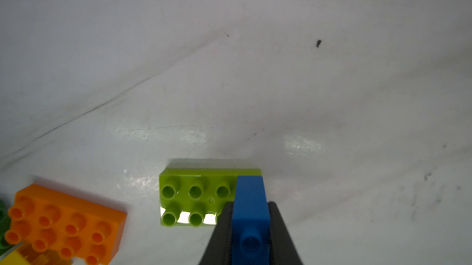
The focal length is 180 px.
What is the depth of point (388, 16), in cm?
10.9
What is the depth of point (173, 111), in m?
0.114
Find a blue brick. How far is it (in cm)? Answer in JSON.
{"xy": [251, 218], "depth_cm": 7.2}
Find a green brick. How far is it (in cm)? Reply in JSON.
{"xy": [196, 191], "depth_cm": 11.0}
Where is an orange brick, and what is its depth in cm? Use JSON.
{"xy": [66, 224], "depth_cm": 11.1}
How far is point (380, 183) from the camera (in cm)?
12.5
